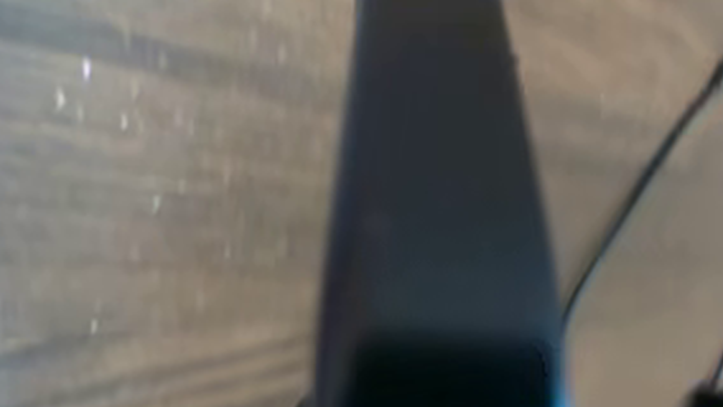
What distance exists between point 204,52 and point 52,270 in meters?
0.077

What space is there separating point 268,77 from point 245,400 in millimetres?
120

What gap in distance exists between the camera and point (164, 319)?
0.269m

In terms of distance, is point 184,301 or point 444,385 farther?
point 184,301

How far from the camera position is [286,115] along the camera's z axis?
0.272 m

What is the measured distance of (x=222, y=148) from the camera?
10.25 inches

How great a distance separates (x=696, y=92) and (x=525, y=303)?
43.8cm

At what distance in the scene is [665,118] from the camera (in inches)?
17.11

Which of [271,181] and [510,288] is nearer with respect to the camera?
[510,288]

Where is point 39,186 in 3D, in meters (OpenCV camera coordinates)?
(-0.088, -0.005, 0.225)

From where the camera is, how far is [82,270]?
244 millimetres

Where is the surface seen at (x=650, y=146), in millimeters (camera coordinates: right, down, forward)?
(151, -30, 432)

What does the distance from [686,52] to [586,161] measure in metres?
0.088

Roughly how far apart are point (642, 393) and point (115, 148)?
0.407 meters

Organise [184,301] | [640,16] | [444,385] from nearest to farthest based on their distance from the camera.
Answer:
[444,385] → [184,301] → [640,16]

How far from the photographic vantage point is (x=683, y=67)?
1.405 ft

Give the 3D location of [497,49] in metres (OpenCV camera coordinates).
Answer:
(0.012, -0.013, 0.069)

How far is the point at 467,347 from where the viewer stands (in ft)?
0.154

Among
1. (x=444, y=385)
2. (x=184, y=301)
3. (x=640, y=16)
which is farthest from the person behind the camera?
(x=640, y=16)

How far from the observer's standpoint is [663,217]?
469 millimetres

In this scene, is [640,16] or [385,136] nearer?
[385,136]

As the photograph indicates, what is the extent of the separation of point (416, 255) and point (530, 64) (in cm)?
30.9

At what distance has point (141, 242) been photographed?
0.253 m
